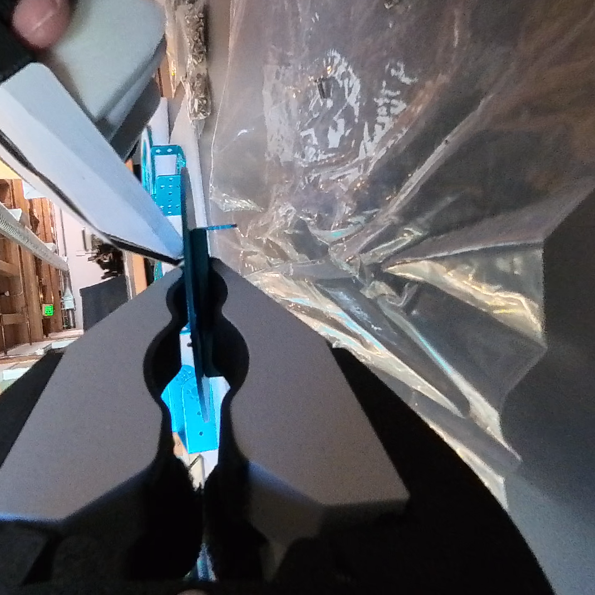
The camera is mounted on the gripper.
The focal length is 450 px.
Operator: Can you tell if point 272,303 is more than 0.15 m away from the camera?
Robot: no
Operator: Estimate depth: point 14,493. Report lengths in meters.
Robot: 0.058
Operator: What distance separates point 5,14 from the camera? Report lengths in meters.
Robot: 0.101
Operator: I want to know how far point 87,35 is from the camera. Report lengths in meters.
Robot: 0.117
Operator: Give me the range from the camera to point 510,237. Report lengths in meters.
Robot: 0.100
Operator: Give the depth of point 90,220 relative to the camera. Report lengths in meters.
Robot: 0.125
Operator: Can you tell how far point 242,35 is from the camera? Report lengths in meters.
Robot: 0.221
